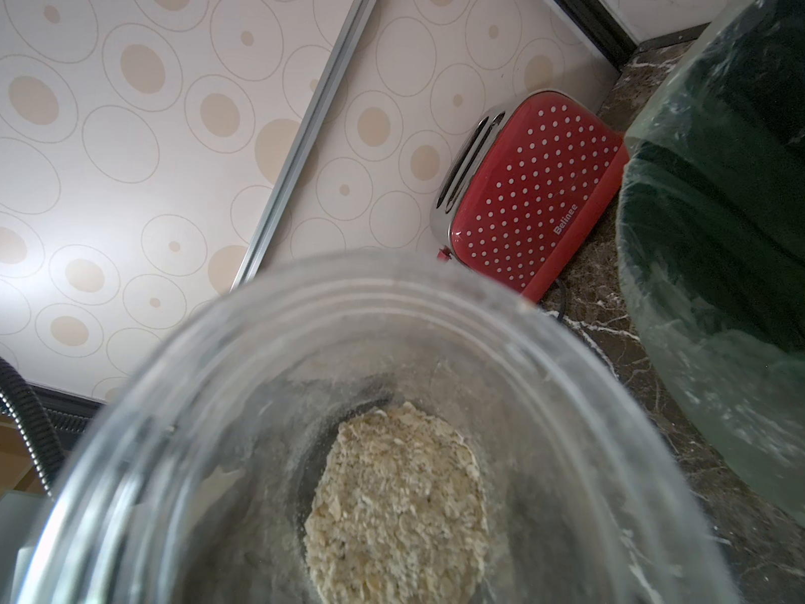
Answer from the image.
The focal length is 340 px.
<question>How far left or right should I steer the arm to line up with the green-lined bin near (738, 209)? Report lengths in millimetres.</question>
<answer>Right: 210 mm</answer>
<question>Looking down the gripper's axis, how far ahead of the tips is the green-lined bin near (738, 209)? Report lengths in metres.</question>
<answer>0.141 m</answer>
